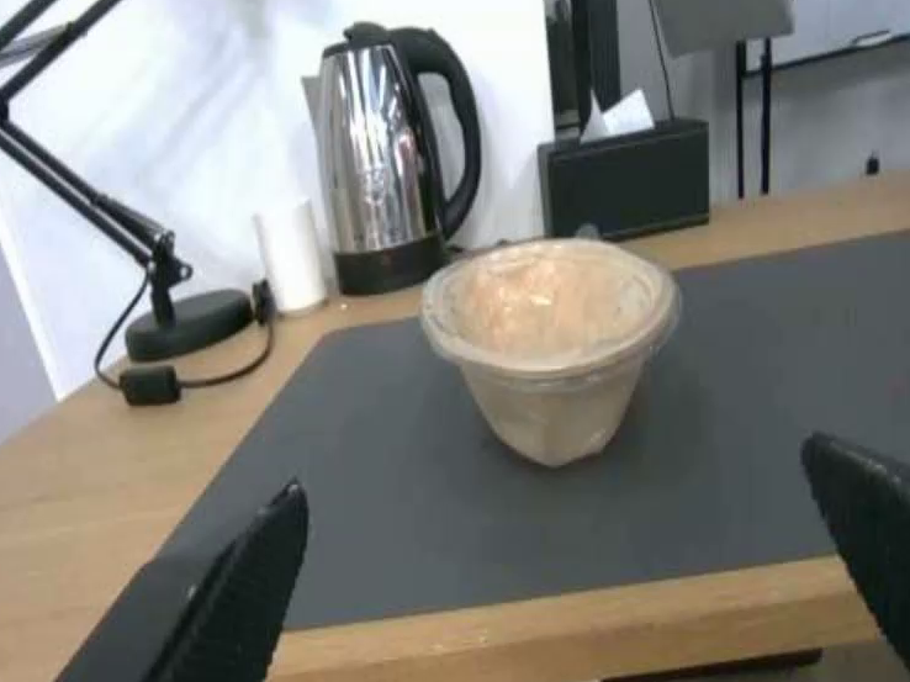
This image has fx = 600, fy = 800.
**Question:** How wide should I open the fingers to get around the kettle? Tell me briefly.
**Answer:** About 20.0 centimetres across.

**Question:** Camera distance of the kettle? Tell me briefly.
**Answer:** Approximately 71.6 centimetres.

